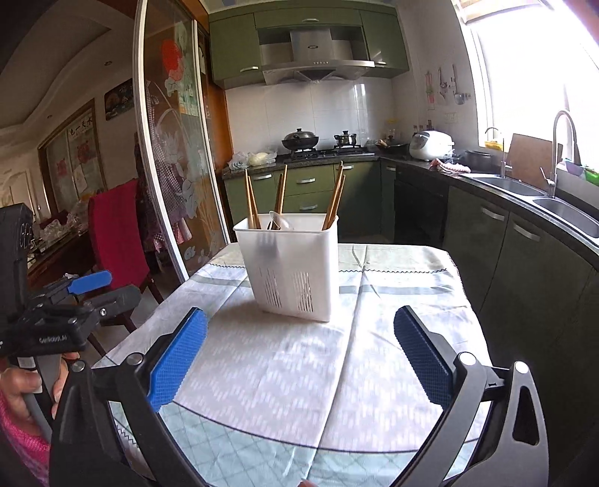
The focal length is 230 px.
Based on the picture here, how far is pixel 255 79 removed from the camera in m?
1.67

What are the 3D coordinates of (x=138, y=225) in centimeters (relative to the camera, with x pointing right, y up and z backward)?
(-103.2, 14.2, -123.7)

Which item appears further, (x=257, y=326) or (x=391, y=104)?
(x=391, y=104)

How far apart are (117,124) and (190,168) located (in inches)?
73.77

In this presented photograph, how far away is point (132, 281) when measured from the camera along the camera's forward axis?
1.01 metres

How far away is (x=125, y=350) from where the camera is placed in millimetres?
308

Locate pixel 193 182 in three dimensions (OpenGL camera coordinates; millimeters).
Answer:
(-603, 372, -1207)

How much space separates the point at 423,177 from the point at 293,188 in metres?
1.00

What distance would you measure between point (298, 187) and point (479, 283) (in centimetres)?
142.5

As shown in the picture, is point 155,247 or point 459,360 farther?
point 155,247

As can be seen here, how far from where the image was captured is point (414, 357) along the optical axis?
3.42 inches

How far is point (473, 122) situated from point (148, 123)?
191.5 centimetres

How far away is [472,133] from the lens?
112.3 centimetres

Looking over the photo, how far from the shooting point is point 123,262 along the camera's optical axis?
93.0 centimetres

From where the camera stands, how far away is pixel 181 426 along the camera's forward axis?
0.20m

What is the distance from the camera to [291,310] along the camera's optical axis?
361 millimetres

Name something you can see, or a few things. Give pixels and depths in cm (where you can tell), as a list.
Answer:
- red chair (116, 232): 85.9 cm
- white spoon (279, 219): 33.9 cm
- glass sliding door (176, 157)

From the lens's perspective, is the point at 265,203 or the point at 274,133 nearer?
the point at 265,203
